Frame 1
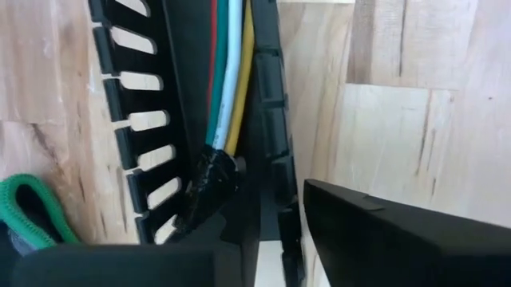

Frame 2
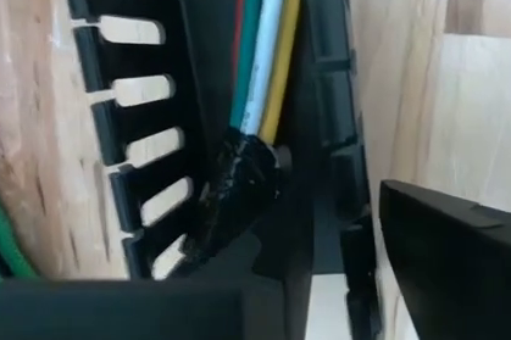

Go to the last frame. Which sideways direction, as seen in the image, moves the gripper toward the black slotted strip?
left

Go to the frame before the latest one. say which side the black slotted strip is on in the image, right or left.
left

